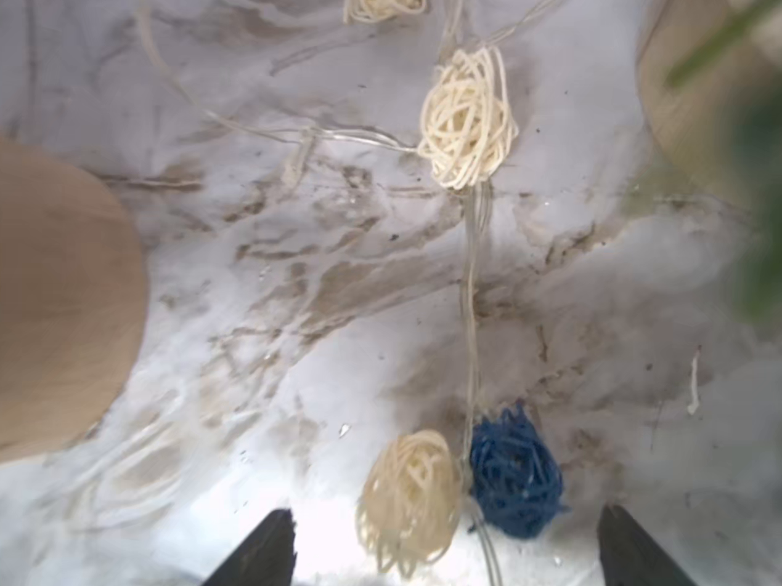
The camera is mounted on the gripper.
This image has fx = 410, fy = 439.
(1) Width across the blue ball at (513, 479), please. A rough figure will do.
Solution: Maybe 24 millimeters.
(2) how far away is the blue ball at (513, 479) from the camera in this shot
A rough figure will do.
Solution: 113 millimeters.
